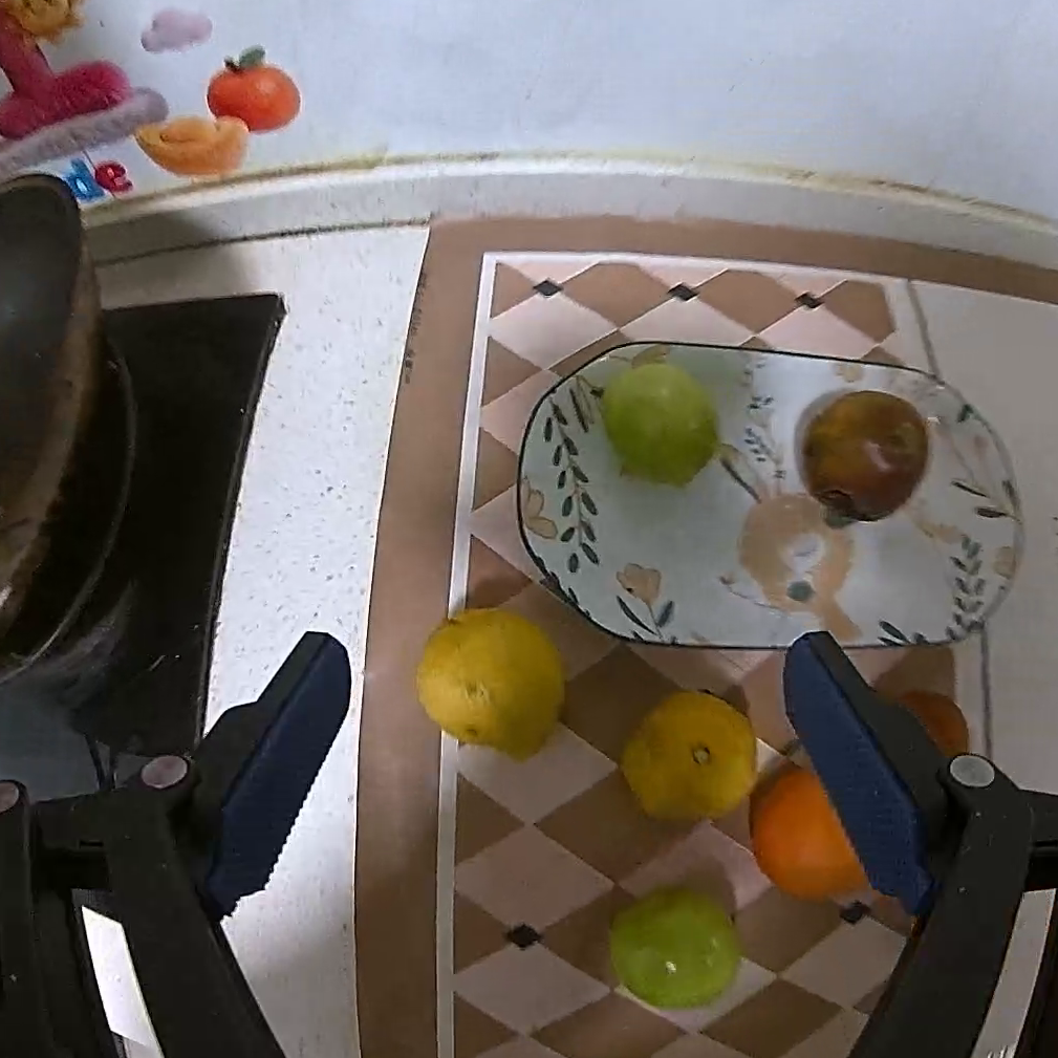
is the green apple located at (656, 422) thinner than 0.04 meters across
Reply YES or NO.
NO
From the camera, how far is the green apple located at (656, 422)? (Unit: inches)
It's 11.4 inches away.
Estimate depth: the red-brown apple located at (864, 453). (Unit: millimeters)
Its depth is about 279 millimeters.
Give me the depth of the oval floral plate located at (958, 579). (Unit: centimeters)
Looks like 29.5 centimeters.
